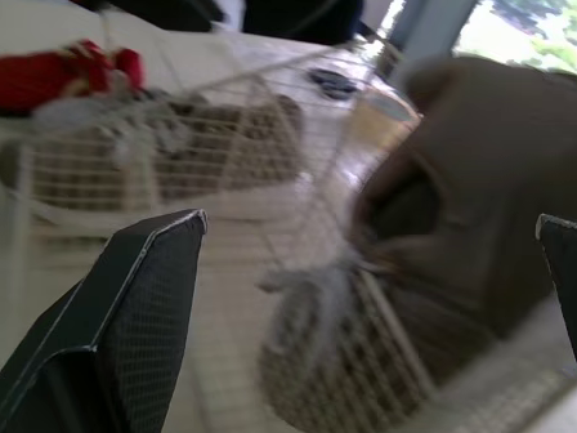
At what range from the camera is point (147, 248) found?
7.7cm

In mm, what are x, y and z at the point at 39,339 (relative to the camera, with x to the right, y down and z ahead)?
(-30, 15, 62)

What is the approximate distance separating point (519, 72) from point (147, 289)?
0.589 feet

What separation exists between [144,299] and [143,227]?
0.63 inches

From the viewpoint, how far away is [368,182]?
0.217m

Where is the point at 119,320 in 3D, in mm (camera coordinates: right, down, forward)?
(-21, 13, 66)

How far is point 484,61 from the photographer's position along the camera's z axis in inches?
7.81

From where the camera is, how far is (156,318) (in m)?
0.078

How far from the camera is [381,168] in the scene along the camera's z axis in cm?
21.1

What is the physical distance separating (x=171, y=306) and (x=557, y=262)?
0.072 m

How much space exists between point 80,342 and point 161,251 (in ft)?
0.075

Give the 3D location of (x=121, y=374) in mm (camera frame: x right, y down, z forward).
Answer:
(-21, 20, 67)

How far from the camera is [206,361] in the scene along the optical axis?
372 mm

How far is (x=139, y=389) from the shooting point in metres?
0.072

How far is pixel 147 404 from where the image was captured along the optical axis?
7.4cm

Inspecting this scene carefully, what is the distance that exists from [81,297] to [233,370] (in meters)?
0.321

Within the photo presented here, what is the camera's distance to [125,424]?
0.222ft
